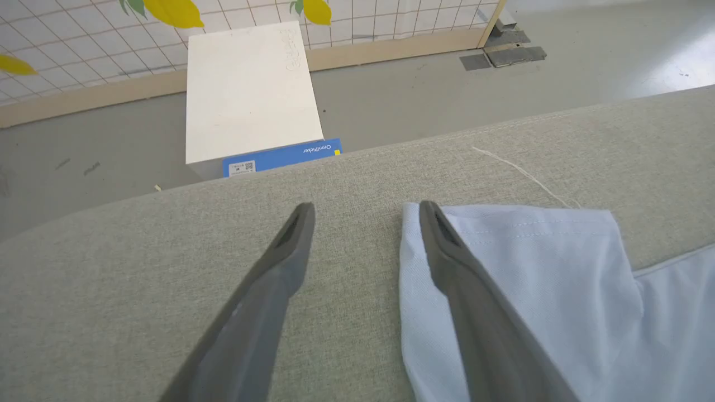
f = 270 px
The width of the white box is 9 in.
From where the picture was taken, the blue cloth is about 6 in away.
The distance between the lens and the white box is 19 in.
